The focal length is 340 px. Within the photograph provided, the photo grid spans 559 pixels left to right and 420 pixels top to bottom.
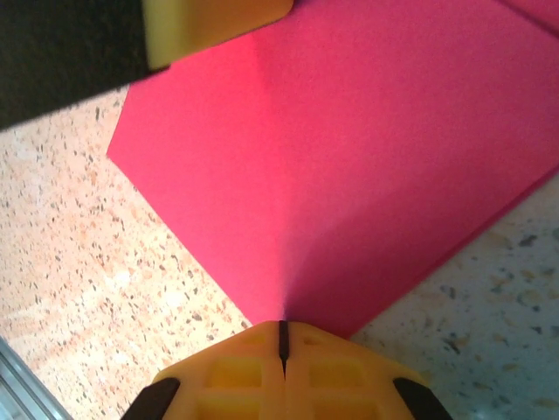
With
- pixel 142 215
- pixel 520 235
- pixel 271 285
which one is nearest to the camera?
pixel 520 235

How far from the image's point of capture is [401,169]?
0.068 meters

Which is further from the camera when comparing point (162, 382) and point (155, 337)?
point (155, 337)

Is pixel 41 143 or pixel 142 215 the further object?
pixel 41 143

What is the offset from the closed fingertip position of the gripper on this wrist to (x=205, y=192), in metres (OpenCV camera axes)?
(-0.023, -0.041, 0.006)

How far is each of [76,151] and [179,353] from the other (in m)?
0.086

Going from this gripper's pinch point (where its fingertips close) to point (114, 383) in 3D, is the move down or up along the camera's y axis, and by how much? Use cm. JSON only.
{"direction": "down", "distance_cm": 4.6}

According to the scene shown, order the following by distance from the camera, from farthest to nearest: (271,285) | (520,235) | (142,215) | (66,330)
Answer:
(66,330)
(142,215)
(271,285)
(520,235)

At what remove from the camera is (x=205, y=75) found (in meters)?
0.088

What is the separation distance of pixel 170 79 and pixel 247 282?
6.1cm

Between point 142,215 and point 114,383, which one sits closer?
point 142,215

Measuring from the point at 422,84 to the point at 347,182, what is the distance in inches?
0.94

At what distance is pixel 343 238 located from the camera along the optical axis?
0.258 ft

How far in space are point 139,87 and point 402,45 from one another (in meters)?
0.076

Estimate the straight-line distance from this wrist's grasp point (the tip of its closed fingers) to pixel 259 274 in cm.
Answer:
1.9

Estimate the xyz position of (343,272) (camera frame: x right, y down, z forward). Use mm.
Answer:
(15, 14, 81)

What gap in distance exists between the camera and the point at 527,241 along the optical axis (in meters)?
0.060

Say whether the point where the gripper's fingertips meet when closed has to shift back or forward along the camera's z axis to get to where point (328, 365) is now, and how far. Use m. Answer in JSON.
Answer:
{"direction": "back", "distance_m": 0.023}

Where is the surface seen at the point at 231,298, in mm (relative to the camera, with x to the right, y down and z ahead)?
(-15, 26, 103)

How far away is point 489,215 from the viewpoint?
0.062 meters

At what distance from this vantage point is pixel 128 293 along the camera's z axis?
0.134 m

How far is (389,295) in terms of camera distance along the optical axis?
76 mm

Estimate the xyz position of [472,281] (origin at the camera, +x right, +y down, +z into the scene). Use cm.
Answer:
(3.7, 1.3, 6.6)

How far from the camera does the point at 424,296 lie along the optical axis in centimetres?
7.2

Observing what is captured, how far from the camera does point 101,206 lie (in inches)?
5.08

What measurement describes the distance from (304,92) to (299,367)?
0.057 metres

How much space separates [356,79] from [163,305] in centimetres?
10.0
